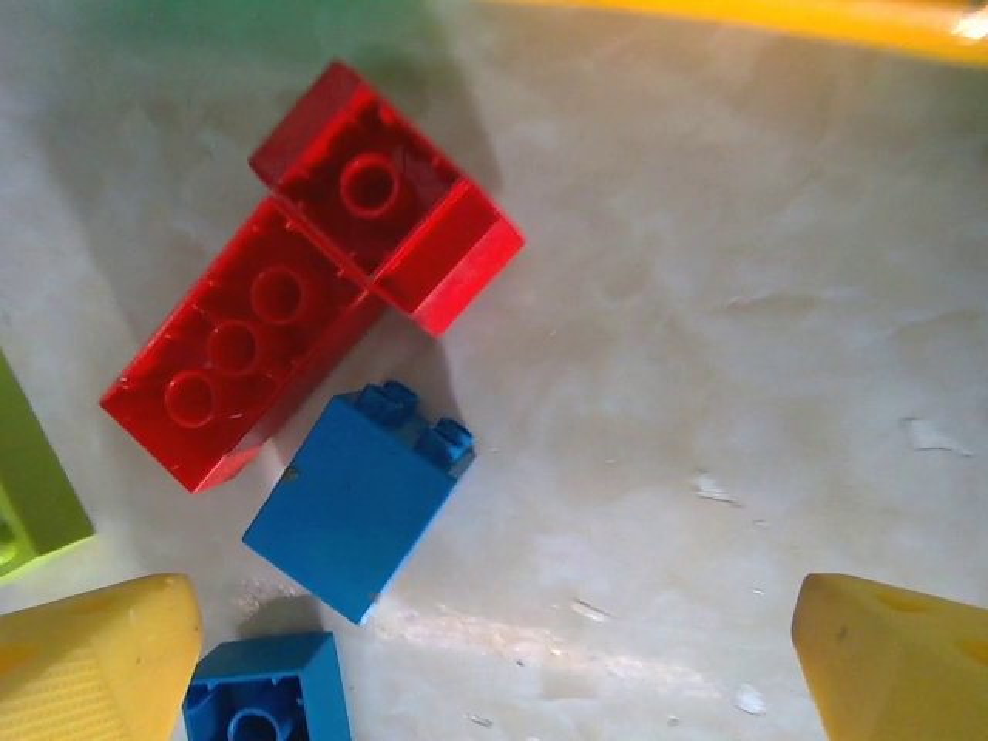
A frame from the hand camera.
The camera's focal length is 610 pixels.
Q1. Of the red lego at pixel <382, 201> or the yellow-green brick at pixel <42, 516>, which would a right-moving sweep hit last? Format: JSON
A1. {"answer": "the red lego"}

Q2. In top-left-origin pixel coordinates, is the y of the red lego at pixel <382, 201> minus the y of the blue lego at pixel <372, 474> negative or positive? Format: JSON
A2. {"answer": "negative"}

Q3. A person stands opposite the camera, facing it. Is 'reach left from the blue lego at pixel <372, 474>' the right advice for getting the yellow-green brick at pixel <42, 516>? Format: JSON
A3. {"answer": "no"}

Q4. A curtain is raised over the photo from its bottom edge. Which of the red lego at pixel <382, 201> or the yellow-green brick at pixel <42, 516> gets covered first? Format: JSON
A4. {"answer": "the yellow-green brick"}

